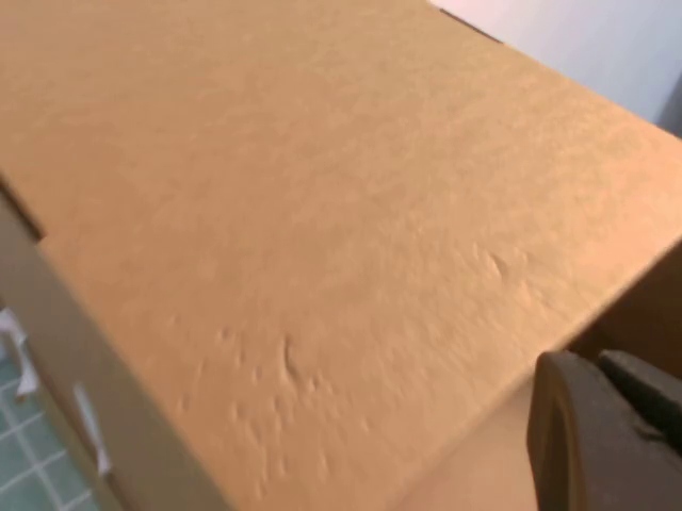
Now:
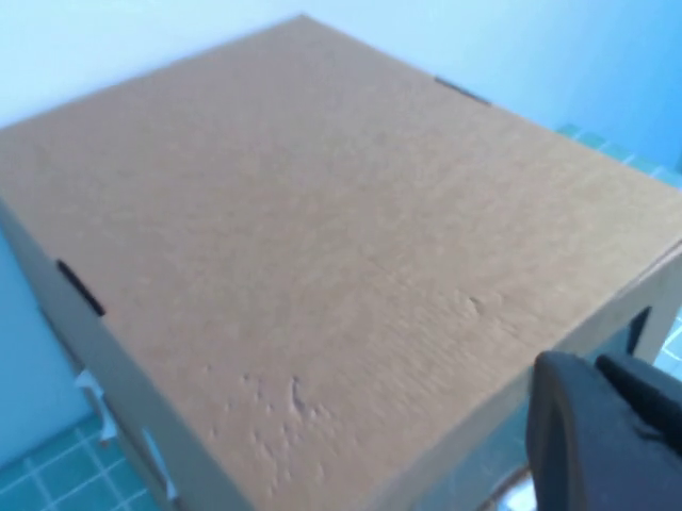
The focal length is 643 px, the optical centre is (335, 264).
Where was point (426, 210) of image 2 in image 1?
[436, 150]
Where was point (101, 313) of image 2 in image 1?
[40, 237]
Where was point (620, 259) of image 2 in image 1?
[652, 224]
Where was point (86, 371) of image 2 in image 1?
[6, 311]
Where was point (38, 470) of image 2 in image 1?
out of view
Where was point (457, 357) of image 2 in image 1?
[481, 323]
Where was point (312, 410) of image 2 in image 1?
[310, 381]
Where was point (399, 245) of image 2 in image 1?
[406, 187]
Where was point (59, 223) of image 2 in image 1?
out of view
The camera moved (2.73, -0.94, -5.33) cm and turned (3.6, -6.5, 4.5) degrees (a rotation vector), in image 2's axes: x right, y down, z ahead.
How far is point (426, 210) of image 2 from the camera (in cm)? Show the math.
In image 1: (436, 150)
Lens distortion: small
Corrected for the turn = (436, 150) rotated by (-3.6, 6.5, -4.5) degrees = (503, 179)
Shift in x = 503 - 426 = 77 px
Pixels from centre = 503 - 335 = 168 px
Depth = (focal length * move right - pixels from centre * move ahead) / shift = (643 * 2.73 - 168 * (-5.33)) / 77 = (1755.39 - (-895.44)) / 77 = 2650.83 / 77 = 34.4 cm
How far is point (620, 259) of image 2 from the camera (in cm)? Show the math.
In image 1: (652, 224)
Lens distortion: small
Corrected for the turn = (652, 224) rotated by (-3.6, 6.5, -4.5) degrees = (744, 234)
Shift in x = 744 - 620 = 124 px
Pixels from centre = 744 - 335 = 409 px
Depth = (focal length * move right - pixels from centre * move ahead) / shift = (643 * 2.73 - 409 * (-5.33)) / 124 = (1755.39 - (-2179.97)) / 124 = 3935.36 / 124 = 31.7 cm
